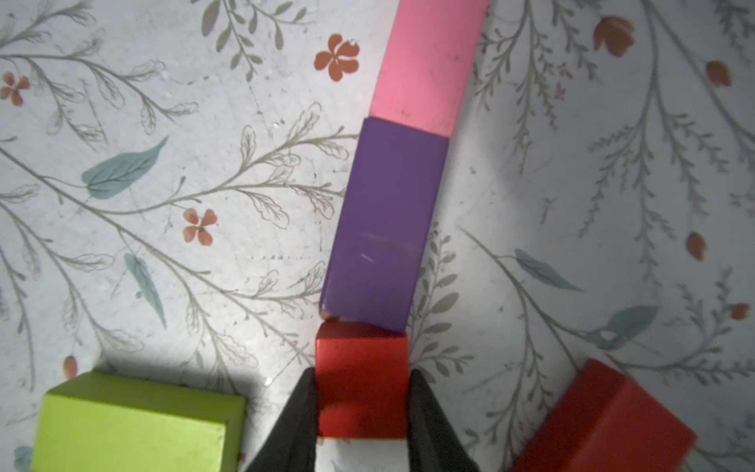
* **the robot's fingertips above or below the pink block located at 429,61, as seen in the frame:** below
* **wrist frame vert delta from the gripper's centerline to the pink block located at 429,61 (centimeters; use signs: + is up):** +9.5
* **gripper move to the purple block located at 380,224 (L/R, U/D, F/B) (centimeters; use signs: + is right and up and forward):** +0.4, +5.2, +1.3
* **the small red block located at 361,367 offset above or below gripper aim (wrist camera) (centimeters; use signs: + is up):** +1.4
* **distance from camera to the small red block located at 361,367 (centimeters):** 8.4
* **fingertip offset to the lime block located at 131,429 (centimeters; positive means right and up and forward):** -7.4, -0.1, -1.5
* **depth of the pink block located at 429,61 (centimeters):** 8.4
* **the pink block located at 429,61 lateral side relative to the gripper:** right
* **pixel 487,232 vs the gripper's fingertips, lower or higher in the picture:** higher
